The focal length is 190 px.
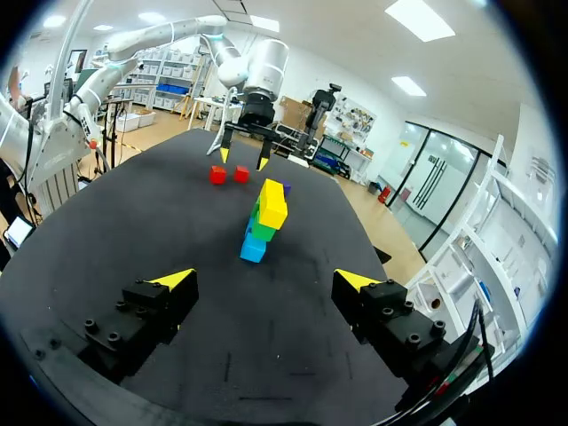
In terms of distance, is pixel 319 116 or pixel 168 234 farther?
pixel 319 116

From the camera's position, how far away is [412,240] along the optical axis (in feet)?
9.929

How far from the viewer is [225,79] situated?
15.76 inches

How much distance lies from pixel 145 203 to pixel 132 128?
2.985m

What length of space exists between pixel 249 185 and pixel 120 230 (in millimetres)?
327

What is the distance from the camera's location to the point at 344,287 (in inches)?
3.33

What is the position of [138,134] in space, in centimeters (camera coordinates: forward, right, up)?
(217.1, -200.3, 108.9)

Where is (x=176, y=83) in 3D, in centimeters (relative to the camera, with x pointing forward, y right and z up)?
(337.3, -228.2, 294.4)

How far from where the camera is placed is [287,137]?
11.678 ft

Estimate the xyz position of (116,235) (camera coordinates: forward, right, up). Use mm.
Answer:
(198, -220, -42)

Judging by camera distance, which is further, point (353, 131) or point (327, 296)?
point (353, 131)

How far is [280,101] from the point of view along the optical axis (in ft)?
12.636

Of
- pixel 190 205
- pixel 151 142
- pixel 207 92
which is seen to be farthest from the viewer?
pixel 207 92

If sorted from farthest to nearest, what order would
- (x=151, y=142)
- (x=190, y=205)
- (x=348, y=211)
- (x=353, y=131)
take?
(x=353, y=131), (x=151, y=142), (x=348, y=211), (x=190, y=205)

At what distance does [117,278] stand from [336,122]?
4.738m

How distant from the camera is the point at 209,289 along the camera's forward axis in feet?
0.684

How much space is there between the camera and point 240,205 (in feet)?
1.258

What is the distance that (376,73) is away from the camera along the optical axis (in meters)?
2.814

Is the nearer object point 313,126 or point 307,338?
point 307,338

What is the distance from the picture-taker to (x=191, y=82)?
131.51 inches

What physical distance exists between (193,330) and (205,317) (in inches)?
0.93

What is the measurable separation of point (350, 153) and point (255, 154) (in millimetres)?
4307

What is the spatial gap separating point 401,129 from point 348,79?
6.459 ft
